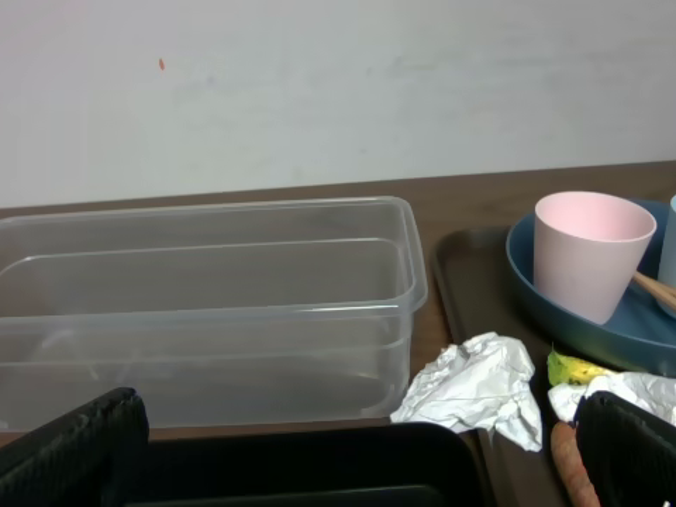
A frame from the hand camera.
Question: Any idea how far the surface at (57, 326) is from the surface at (545, 99)?
A. 0.555 meters B. 0.270 meters
Answer: A

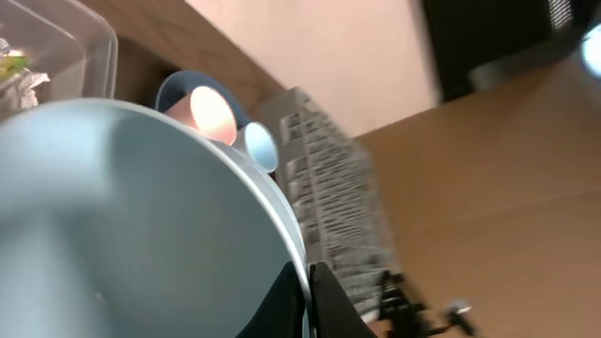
Question: Any idea how far the surface at (555, 296) is from the surface at (9, 75)?
A. 0.544 meters B. 0.114 meters C. 0.249 meters D. 1.187 meters
Answer: D

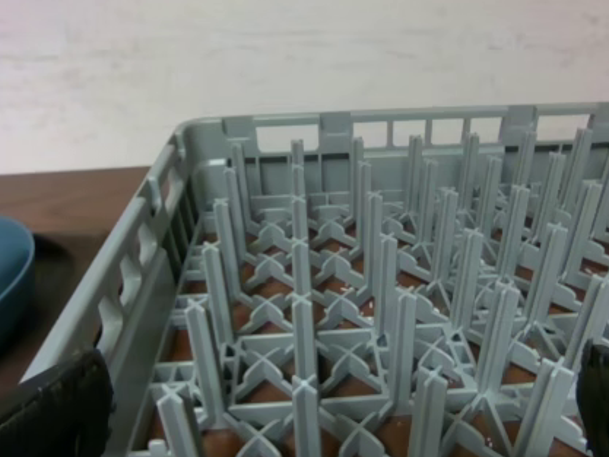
Question: Any idea how far the surface at (25, 57) is from the surface at (89, 127)?
A. 0.209 meters B. 0.455 meters C. 0.096 meters D. 0.991 meters
Answer: C

